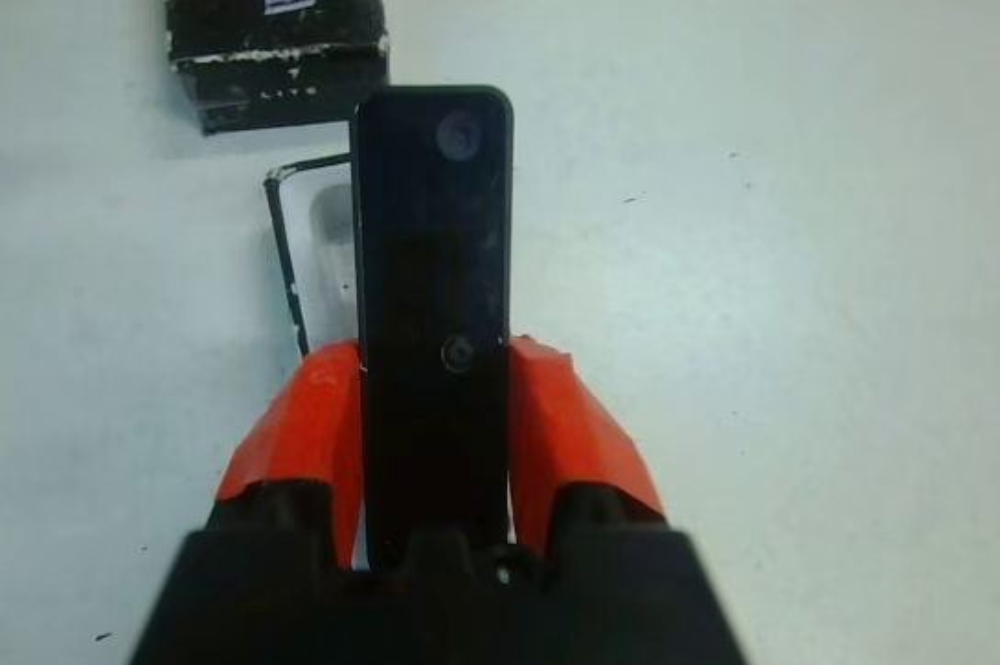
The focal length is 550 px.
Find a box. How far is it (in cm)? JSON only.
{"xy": [274, 8], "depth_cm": 13.5}
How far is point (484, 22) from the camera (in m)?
0.168
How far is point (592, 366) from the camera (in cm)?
14.9
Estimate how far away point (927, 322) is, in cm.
15.6
